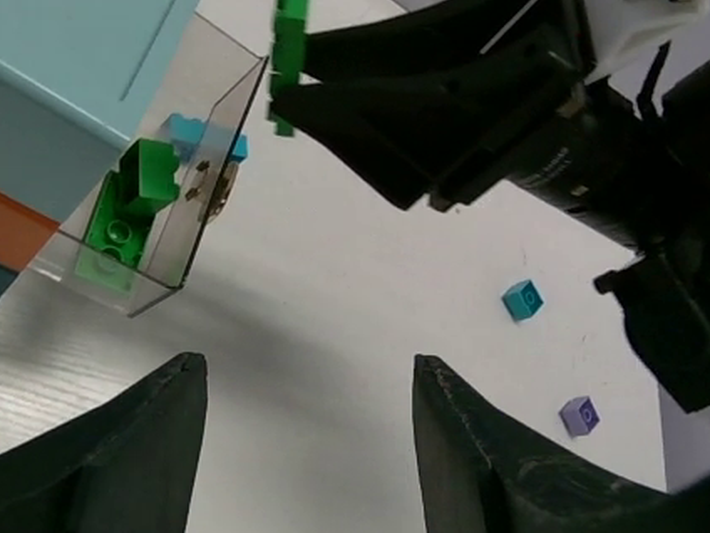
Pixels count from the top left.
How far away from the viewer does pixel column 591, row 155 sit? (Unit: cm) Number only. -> 29.4
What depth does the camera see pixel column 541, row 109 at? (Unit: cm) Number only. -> 26.2
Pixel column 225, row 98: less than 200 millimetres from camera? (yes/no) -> No
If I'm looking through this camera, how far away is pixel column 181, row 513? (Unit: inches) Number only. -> 4.9
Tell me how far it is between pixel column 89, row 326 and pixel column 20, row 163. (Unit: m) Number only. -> 0.209
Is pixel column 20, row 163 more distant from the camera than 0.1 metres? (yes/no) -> Yes
